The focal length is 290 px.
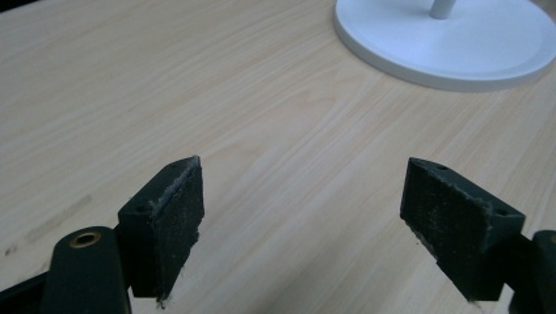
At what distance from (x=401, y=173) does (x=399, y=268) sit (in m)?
0.063

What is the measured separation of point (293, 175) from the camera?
0.620ft

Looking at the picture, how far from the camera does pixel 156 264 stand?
0.068m

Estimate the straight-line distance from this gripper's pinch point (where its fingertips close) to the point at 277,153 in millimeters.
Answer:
87

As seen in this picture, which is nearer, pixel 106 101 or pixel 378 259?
pixel 378 259

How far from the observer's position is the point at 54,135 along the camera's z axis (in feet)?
0.700

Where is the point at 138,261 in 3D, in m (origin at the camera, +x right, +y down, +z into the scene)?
(-0.034, 0.025, 0.068)

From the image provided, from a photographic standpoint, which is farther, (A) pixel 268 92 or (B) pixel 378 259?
(A) pixel 268 92

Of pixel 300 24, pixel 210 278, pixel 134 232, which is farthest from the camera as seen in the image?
pixel 300 24

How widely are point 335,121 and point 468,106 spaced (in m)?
0.109

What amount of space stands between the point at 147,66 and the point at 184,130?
94mm

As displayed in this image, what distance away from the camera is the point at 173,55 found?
26.9 cm

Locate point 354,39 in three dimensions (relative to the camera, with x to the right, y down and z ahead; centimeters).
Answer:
(7.1, -10.9, 26.3)

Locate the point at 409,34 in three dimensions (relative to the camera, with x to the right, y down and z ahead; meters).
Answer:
(0.125, -0.117, 0.269)

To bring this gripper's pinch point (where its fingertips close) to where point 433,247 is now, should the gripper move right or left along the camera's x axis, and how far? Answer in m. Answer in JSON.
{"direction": "right", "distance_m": 0.037}

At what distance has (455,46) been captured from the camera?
0.850 feet

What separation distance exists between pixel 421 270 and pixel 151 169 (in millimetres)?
177

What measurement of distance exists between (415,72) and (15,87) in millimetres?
344

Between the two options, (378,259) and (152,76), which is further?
(152,76)

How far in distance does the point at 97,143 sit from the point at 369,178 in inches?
7.69

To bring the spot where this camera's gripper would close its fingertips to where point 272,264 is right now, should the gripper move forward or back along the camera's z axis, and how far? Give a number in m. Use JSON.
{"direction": "forward", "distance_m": 0.043}

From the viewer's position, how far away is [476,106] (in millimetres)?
224

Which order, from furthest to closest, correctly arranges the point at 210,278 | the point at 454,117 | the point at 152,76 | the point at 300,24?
the point at 300,24
the point at 152,76
the point at 454,117
the point at 210,278

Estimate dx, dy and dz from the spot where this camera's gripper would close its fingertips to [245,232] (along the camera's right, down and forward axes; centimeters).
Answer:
(-2.9, 3.7, 5.3)

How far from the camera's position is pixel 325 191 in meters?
0.182

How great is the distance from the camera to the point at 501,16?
29.5 cm

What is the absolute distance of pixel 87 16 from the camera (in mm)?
316
